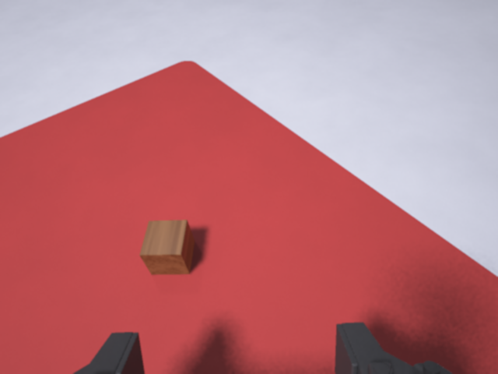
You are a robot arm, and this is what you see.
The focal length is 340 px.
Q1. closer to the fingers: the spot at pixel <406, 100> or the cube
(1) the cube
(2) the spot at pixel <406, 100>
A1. 1

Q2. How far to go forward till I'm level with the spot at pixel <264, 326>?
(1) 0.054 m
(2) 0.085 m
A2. 1

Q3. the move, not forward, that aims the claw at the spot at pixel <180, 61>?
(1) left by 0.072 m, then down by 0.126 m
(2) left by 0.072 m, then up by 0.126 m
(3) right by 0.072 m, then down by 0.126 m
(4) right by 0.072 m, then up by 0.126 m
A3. 2

